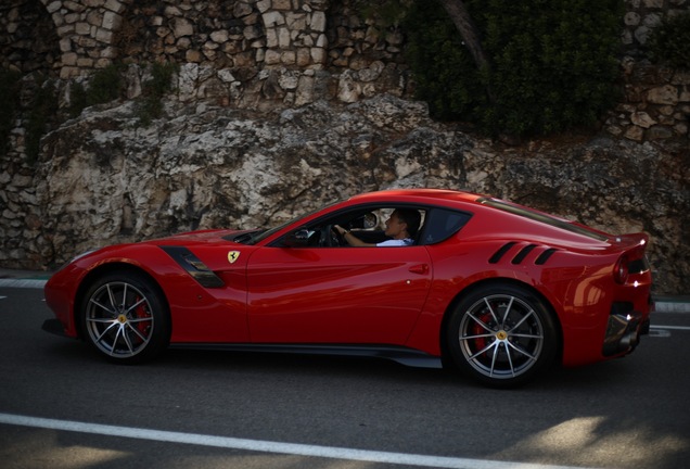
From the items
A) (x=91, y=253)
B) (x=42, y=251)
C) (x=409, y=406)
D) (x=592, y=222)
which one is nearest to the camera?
(x=409, y=406)

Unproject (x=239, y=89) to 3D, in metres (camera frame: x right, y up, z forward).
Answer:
(-1.70, 2.33, 14.51)

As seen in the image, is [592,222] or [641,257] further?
[592,222]

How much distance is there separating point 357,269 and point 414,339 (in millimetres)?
621

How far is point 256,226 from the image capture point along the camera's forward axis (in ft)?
41.7

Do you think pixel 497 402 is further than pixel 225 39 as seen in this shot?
No

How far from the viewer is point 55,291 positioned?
6957 millimetres

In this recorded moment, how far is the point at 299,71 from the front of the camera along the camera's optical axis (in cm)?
1424

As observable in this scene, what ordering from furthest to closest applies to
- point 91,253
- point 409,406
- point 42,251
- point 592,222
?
point 42,251 > point 592,222 > point 91,253 > point 409,406

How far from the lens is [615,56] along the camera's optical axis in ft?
41.4

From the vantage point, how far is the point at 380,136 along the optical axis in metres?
13.2

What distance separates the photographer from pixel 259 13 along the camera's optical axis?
48.0 ft

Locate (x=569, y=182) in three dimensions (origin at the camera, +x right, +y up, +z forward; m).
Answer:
(2.94, 0.68, 11.84)

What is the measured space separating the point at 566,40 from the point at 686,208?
2686 mm

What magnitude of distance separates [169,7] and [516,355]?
1115 centimetres

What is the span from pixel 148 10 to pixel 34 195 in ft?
12.2

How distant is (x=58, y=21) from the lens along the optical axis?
50.9ft

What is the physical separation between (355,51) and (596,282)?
9169 mm

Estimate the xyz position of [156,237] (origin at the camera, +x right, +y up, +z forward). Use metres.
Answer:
(-2.71, -0.04, 13.00)

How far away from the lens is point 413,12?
43.9ft

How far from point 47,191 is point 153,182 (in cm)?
191

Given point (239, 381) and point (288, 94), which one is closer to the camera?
point (239, 381)

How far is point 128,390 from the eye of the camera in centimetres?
610
